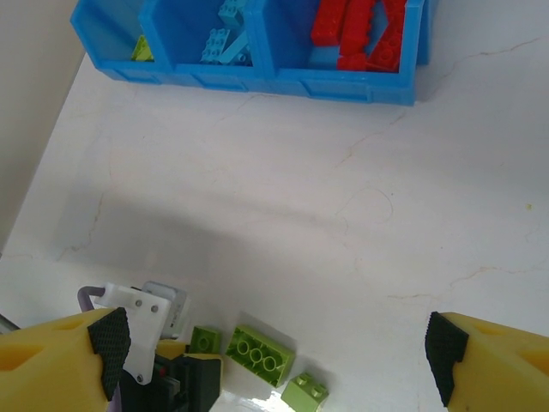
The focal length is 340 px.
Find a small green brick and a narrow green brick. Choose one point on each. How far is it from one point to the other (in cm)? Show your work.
Small green brick: pixel (207, 339), depth ≈ 35.7 cm
Narrow green brick: pixel (262, 355), depth ≈ 32.3 cm
Difference in the image plane ≈ 5.9 cm
Depth difference = 35.7 - 32.3 = 3.4 cm
Straight-line distance = √(difference in the image plane² + depth difference²) = √(5.9² + 3.4²) = 6.8 cm
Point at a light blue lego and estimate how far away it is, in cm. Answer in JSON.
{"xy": [237, 53], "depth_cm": 41.8}
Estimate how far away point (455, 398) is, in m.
0.081
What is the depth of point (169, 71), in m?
0.430
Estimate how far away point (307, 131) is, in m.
0.389
